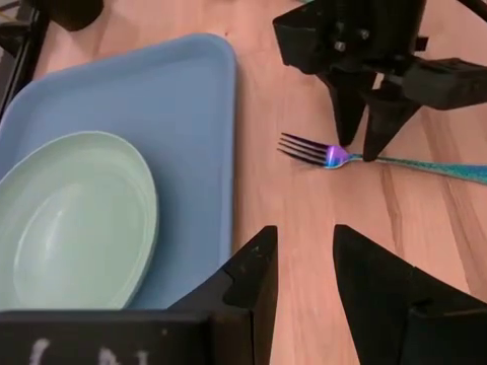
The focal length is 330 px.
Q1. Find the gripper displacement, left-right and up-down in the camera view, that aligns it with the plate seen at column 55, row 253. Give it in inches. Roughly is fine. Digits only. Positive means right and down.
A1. -10, 6

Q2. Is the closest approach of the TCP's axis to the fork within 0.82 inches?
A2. nope

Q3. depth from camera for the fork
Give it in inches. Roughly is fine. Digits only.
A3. 13

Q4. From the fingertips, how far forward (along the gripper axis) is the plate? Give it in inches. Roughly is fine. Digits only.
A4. 9

